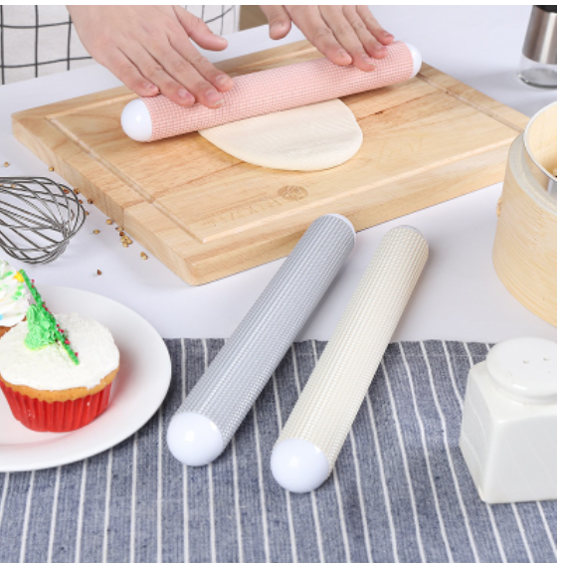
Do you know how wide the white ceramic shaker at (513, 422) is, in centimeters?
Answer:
That'd be about 5.4 centimeters.
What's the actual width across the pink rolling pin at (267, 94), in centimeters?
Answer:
It's about 3.6 centimeters across.
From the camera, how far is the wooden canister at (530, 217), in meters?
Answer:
Close to 0.863 meters.
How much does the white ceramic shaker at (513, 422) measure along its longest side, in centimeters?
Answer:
Probably 9.7 centimeters.
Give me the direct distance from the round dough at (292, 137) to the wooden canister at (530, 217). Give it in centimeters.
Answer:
approx 25.4 centimeters
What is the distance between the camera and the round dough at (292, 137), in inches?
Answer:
About 41.1 inches.
